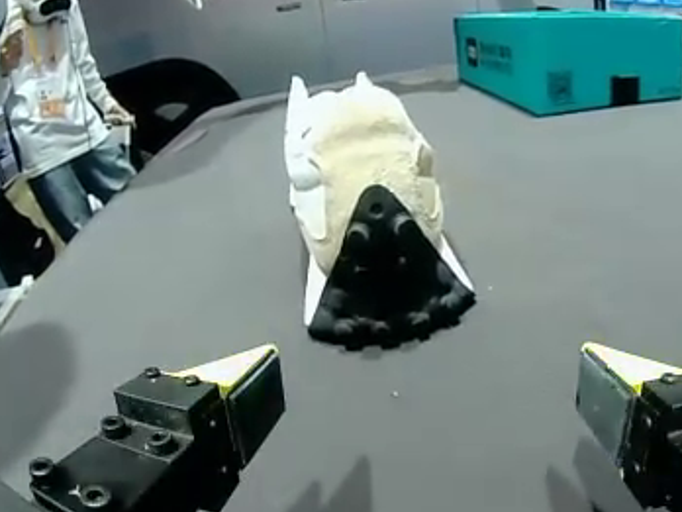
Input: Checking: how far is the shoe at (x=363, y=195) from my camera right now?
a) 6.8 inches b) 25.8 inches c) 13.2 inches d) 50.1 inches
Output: a
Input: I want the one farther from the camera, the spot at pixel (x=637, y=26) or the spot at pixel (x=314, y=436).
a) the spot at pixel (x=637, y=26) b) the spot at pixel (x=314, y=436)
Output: a
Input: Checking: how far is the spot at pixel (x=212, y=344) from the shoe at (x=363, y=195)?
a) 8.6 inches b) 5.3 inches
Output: b
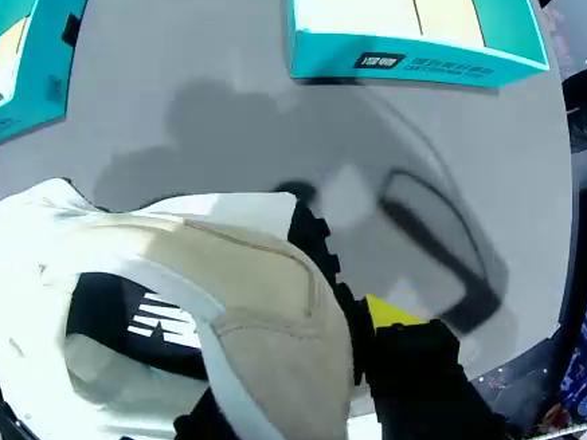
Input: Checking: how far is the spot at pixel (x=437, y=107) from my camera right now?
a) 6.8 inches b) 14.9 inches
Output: b
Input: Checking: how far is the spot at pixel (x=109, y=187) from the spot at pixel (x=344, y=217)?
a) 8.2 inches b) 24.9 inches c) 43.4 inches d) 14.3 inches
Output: d
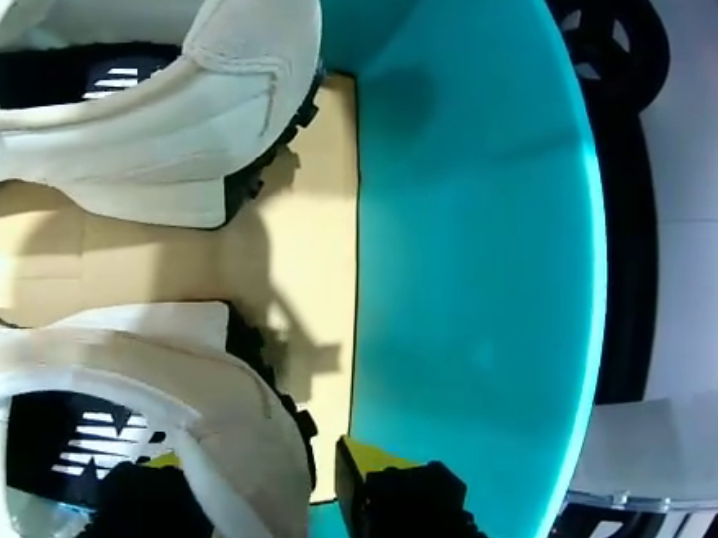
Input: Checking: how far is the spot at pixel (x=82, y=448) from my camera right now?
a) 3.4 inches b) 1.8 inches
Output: a
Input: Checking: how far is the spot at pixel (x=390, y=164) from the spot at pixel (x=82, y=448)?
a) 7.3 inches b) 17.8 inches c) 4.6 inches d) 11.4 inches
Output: a
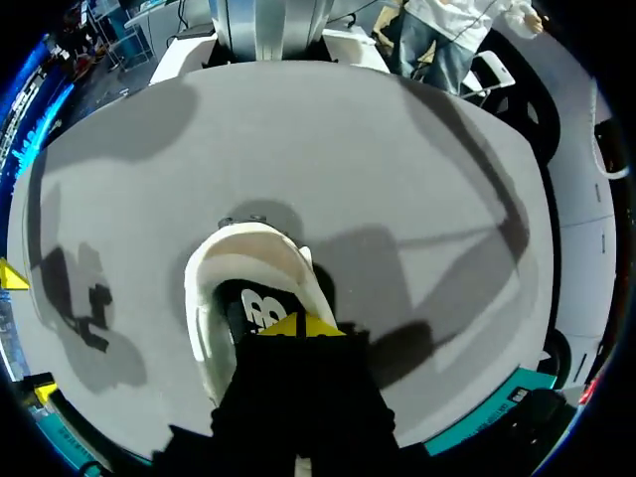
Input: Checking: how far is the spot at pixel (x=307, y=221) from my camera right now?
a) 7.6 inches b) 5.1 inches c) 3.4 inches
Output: a
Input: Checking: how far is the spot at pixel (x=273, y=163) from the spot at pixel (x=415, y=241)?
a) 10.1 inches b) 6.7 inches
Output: b
